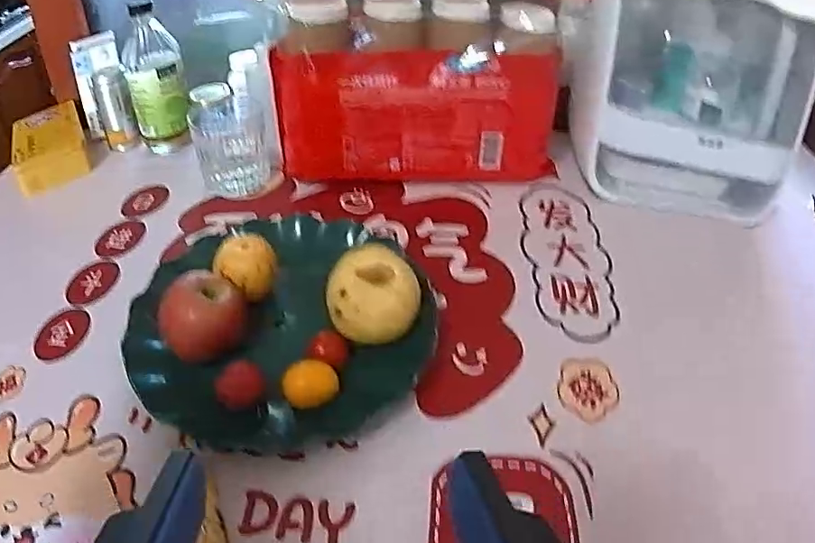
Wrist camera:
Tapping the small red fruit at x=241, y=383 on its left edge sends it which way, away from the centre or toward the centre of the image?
toward the centre
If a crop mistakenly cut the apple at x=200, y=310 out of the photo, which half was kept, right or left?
right
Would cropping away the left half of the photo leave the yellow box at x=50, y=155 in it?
no
